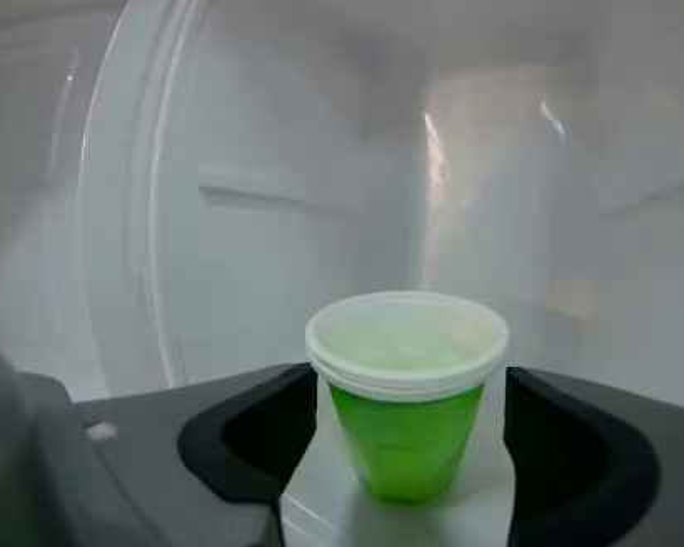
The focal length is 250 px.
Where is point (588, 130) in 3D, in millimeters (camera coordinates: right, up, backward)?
(143, 85, -90)

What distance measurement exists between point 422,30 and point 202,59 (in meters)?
0.154

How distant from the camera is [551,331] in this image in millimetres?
125

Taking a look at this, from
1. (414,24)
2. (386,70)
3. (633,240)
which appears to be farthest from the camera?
(386,70)

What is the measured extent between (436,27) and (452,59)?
2.8 cm

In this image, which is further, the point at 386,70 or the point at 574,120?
the point at 386,70

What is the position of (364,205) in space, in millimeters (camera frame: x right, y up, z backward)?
(17, 54, -199)

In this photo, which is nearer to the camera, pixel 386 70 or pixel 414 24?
pixel 414 24

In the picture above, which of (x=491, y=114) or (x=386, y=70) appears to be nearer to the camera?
(x=491, y=114)

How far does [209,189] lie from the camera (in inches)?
5.58

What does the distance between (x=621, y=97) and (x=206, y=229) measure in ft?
0.859

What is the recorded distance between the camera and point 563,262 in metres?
0.116

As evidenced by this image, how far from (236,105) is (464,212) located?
0.543 feet

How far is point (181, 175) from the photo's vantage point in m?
0.129

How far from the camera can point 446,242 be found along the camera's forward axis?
167 millimetres

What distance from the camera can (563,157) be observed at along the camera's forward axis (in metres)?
0.106

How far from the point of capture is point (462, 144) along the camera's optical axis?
0.487 feet

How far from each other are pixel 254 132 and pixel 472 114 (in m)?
0.150

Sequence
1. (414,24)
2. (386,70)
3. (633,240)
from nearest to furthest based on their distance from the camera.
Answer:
1. (633,240)
2. (414,24)
3. (386,70)

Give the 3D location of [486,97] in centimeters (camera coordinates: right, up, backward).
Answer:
(9.5, 12.4, -13.1)

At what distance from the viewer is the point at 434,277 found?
0.575 feet

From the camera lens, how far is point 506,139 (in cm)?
12.9

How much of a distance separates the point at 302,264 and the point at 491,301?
5.36 inches
